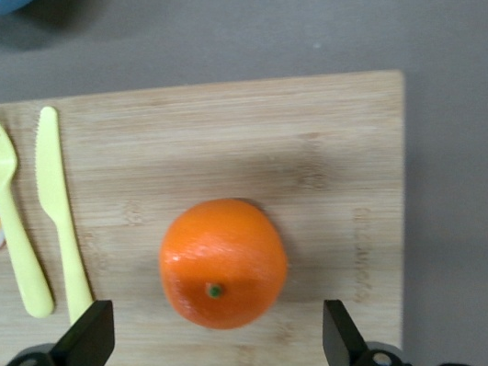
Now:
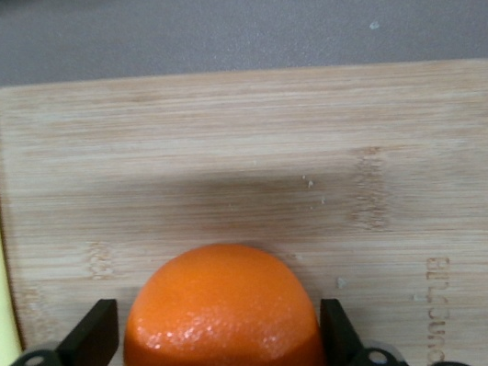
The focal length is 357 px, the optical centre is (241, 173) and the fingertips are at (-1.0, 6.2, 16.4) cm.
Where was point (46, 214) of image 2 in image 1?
[96, 182]
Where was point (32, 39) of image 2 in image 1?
[80, 61]
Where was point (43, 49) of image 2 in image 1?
[88, 68]
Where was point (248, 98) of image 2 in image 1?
[228, 101]
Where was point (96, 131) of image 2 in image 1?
[127, 125]
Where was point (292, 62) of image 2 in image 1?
[260, 73]
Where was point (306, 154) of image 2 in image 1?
[268, 139]
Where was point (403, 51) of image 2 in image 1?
[337, 63]
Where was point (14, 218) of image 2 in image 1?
[75, 185]
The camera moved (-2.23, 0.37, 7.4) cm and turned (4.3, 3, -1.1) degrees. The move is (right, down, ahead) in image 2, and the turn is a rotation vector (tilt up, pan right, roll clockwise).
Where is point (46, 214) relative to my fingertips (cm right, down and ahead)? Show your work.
Same point in image 1: (96, 182)
Lens distortion: small
Corrected for the turn = (96, 182) rotated by (-4.3, -3, 1.1) degrees = (73, 206)
Shift in x = 73 - 46 = 27 px
Pixels from centre = 73 - 241 = -168 px
Depth = (focal length * move right - pixels from centre * move ahead) / shift = (357 * (-2.23) - (-168) * 7.4) / 27 = (-796.11 - (-1243.2)) / 27 = 447.09 / 27 = 16.6 cm
Right of the camera = (x - centre x) * depth / focal length = (46 - 241) * 16.6 / 357 = -9.1 cm
Down from the camera = (y - centre y) * depth / focal length = (214 - 173) * 16.6 / 357 = 1.9 cm
Offset = (right, down, depth) - fingertips = (-9.1, 1.9, 16.6) - (-1.0, 6.2, 16.4) = (-8.1, -4.3, 0.2) cm
Between the fingers? no
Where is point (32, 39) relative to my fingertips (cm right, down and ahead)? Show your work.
Same point in image 1: (80, 61)
Lens distortion: small
Corrected for the turn = (80, 61) rotated by (-4.3, -3, 1.1) degrees = (63, 84)
Shift in y = 84 - 39 = 45 px
Pixels from centre = 84 - 173 = -89 px
Depth = (focal length * move down - pixels from centre * move ahead) / shift = (357 * 0.37 - (-89) * 7.4) / 45 = (132.09 - (-658.6)) / 45 = 790.69 / 45 = 17.6 cm
Right of the camera = (x - centre x) * depth / focal length = (32 - 241) * 17.6 / 357 = -10.3 cm
Down from the camera = (y - centre y) * depth / focal length = (39 - 173) * 17.6 / 357 = -6.6 cm
Offset = (right, down, depth) - fingertips = (-10.3, -6.6, 17.6) - (-1.0, 6.2, 16.4) = (-9.3, -12.8, 1.2) cm
Between the fingers? no
